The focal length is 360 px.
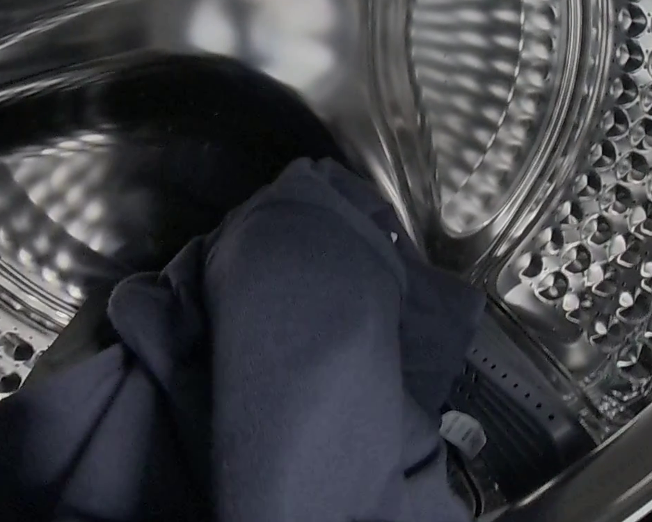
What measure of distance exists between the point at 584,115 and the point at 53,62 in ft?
1.206

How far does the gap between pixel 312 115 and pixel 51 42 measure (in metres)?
0.140

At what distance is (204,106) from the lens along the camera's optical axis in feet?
0.587

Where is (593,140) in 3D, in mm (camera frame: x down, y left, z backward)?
(-107, -218, -262)

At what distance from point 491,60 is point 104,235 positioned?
29.5 centimetres

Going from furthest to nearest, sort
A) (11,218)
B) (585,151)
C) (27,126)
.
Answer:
1. (585,151)
2. (11,218)
3. (27,126)

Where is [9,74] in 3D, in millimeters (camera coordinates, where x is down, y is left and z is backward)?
(-108, 159, -141)

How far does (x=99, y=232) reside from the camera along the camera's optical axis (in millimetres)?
217

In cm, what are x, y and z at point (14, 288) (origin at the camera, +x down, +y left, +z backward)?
(0.9, 22.5, -20.7)

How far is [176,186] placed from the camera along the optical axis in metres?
0.207

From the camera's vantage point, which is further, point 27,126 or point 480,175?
point 480,175

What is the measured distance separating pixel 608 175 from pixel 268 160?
259mm

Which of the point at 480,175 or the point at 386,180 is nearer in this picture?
the point at 386,180

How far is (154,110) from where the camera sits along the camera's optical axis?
6.86 inches

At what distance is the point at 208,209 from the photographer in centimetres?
21.8

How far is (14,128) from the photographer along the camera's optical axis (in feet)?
0.522

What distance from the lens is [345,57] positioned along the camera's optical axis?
0.617ft

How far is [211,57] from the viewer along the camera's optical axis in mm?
164

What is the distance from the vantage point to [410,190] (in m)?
0.256

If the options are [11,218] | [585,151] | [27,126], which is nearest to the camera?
[27,126]

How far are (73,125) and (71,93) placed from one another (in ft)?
0.061
